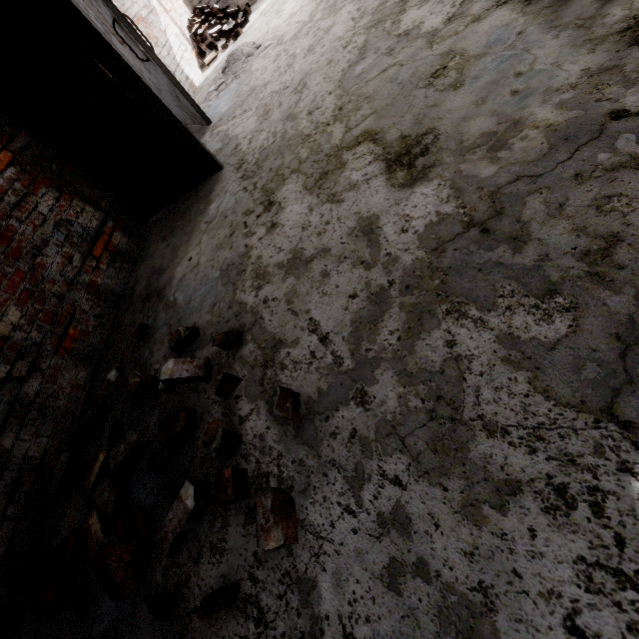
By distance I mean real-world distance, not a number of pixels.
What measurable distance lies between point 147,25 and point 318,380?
22.0 ft

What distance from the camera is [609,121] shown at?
52.5 inches

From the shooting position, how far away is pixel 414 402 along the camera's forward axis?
1212 mm

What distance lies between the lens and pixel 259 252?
2.25m

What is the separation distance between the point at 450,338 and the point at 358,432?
518mm

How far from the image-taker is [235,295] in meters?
2.15

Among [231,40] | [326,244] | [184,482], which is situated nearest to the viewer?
[184,482]

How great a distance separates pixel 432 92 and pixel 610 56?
882 mm

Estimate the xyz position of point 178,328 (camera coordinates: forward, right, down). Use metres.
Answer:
(2.15, -0.95, 0.06)

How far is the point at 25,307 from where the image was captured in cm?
243

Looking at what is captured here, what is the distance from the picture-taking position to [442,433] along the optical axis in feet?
3.65

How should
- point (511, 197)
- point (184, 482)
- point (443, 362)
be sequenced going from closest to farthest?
point (443, 362), point (511, 197), point (184, 482)

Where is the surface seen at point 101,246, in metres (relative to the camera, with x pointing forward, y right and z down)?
(3.14, -2.14, -0.72)

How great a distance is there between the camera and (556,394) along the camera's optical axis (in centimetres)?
100

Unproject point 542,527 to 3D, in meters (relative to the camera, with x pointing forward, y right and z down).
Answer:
(0.88, 0.61, 0.57)

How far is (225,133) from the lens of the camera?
3820 millimetres

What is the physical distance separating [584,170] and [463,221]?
469 mm

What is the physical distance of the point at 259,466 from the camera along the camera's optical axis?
4.71ft

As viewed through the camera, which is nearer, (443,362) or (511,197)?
(443,362)

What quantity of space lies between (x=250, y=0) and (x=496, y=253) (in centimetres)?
870

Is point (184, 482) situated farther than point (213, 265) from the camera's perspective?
No

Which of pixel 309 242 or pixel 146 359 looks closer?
pixel 309 242

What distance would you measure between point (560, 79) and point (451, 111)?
513mm
